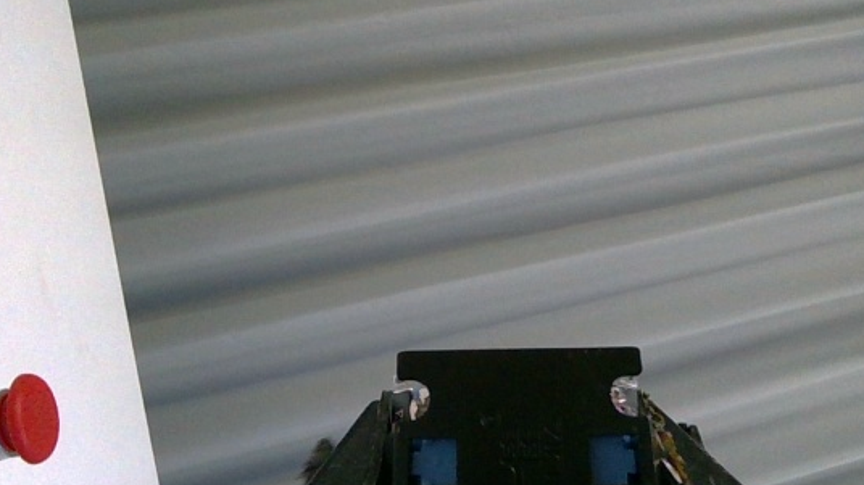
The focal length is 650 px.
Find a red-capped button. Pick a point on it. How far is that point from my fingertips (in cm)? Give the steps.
Where the fingertips would meet: at (502, 428), depth: about 10.2 cm
Red-capped button: at (24, 419), depth: about 24.2 cm
Ahead = object depth - fingertip depth = 24.2 - 10.2 = 14.0 cm
Right of the fingertips: about -16.9 cm
Down from the fingertips: about 2.7 cm
Straight-line distance = sqrt(ahead^2 + right^2 + down^2) = sqrt(14.0^2 + (-16.9)^2 + 2.7^2) = 22.1 cm
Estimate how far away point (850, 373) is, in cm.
107.5
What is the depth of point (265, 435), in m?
0.884
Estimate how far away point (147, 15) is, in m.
0.860
